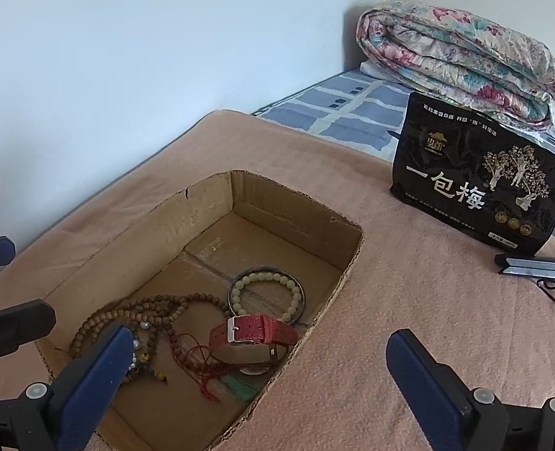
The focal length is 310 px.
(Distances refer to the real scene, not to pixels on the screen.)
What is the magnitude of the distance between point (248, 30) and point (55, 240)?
1.685ft

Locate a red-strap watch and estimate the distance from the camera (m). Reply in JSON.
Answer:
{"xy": [255, 331], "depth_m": 0.196}

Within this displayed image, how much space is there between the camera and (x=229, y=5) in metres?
0.462

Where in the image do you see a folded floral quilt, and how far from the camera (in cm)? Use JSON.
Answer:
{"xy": [461, 58], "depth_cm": 74.4}

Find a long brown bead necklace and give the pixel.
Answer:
[149, 308]

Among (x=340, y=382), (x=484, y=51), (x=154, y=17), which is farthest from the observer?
(x=484, y=51)

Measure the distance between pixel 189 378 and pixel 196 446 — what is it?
0.056m

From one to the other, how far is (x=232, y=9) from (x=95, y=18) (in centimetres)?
27.7

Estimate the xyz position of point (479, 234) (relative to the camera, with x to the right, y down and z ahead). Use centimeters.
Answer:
(26.8, 0.9, 35.0)

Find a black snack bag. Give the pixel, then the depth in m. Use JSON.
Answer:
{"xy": [482, 182], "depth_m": 0.319}

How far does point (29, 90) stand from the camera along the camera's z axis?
255mm

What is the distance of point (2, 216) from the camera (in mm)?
280

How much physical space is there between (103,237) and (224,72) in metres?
0.387

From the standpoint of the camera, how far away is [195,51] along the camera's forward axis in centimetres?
45.4

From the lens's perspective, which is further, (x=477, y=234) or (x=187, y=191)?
(x=477, y=234)

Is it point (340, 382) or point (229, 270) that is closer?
point (340, 382)

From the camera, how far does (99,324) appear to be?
234 millimetres

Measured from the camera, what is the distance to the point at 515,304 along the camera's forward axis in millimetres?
277

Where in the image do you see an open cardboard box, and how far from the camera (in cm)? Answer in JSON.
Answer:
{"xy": [295, 210], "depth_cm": 31.0}

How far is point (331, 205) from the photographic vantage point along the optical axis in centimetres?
39.1

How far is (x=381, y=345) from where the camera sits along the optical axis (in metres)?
0.250

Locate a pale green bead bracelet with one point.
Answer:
(267,293)

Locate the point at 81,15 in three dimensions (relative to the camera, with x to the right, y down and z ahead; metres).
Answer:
(-0.237, -0.267, 0.264)
